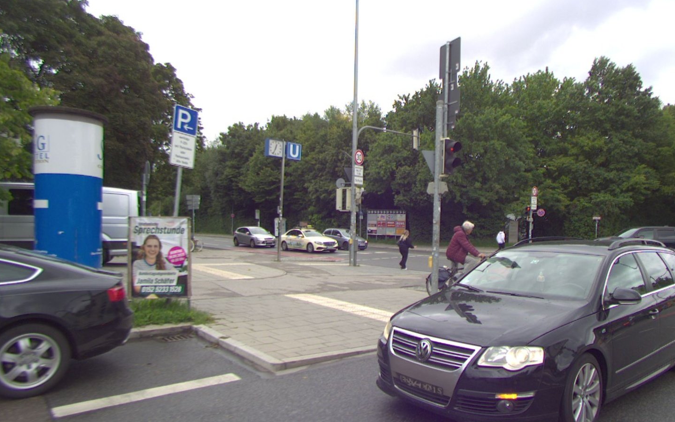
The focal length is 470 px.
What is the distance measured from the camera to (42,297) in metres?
4.38

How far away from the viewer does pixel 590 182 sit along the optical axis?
122 ft

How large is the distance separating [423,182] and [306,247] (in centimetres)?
1163

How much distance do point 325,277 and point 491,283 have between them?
896 centimetres

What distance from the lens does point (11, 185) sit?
13602mm

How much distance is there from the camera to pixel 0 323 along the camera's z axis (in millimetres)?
4106

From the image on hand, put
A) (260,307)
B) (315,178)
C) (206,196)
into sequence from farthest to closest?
(206,196)
(315,178)
(260,307)

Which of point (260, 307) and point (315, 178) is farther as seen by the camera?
point (315, 178)

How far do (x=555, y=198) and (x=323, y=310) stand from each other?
33253mm

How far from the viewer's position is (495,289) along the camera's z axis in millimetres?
4481

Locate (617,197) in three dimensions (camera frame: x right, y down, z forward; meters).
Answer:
(21.51, -0.98, 34.97)

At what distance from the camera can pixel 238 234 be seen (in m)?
35.9

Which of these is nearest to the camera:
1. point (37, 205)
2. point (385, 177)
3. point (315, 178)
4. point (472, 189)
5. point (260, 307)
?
point (260, 307)

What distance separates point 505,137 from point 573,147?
7.35m

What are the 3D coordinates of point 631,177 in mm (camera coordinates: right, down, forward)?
(23280, -2585, 36037)

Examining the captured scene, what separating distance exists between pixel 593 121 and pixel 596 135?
1.49 m

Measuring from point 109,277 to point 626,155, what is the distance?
136 ft

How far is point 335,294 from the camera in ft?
34.3

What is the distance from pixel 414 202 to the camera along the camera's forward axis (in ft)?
121

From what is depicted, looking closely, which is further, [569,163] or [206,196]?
[206,196]

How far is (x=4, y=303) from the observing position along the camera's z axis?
4.14 m

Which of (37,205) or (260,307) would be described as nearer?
(260,307)

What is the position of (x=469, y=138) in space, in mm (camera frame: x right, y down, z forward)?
(10297, -5383, 36165)
